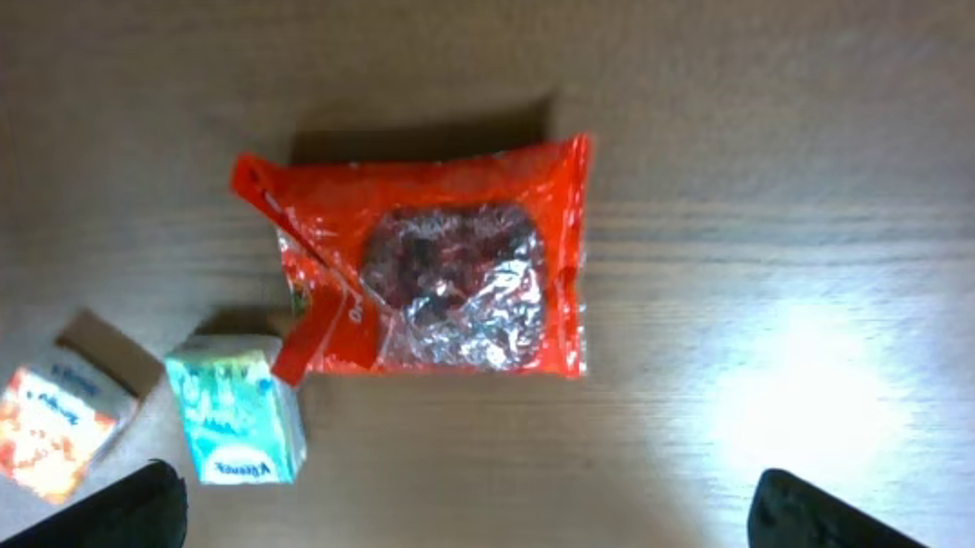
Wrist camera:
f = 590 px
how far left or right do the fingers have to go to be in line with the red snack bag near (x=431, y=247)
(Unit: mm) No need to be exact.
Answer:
Left: 14 millimetres.
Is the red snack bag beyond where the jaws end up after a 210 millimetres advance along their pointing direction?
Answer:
No.
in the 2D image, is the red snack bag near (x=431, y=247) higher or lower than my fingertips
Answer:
Higher.
